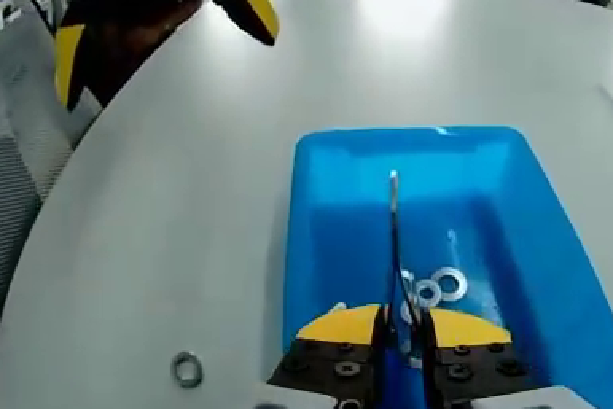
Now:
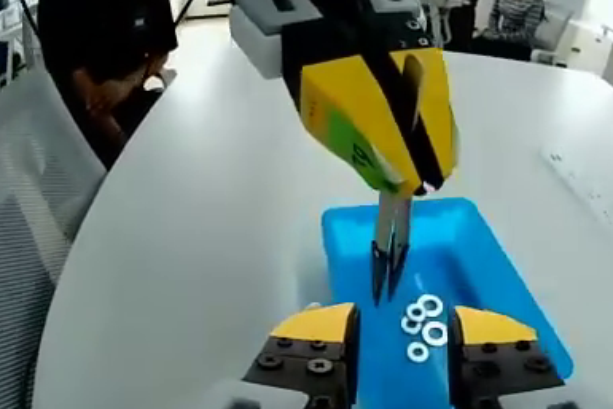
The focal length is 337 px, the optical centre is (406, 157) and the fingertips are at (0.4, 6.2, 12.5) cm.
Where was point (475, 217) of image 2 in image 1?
[523, 153]
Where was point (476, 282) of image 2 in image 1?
[516, 244]
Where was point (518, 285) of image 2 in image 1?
[574, 248]
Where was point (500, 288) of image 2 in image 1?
[548, 252]
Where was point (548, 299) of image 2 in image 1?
[611, 270]
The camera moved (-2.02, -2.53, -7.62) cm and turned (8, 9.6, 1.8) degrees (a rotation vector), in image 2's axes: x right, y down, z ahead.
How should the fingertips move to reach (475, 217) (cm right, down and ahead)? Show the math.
In image 1: (523, 153)
Lens distortion: too large to triangulate
Depth by eye ~ 26.4 cm
Right of the camera = (x - centre x) * depth / focal length = (475 - 406) * 26.4 / 337 = 5.4 cm
Down from the camera = (y - centre y) * depth / focal length = (217 - 157) * 26.4 / 337 = 4.7 cm
From the fingertips = (right, down, depth) - fingertips = (5.4, 4.7, 26.4) - (0.4, 6.2, 12.5) = (5.0, -1.5, 13.9) cm
Would closing now pinch that exact spot? no
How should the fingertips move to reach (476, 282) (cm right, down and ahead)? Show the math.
In image 1: (516, 244)
Lens distortion: too large to triangulate
Depth by eye ~ 25.2 cm
Right of the camera ~ 5.6 cm
Down from the camera ~ 10.0 cm
From the fingertips = (right, down, depth) - fingertips = (5.6, 10.0, 25.2) - (0.4, 6.2, 12.5) = (5.2, 3.8, 12.7) cm
Would closing now pinch that exact spot? no
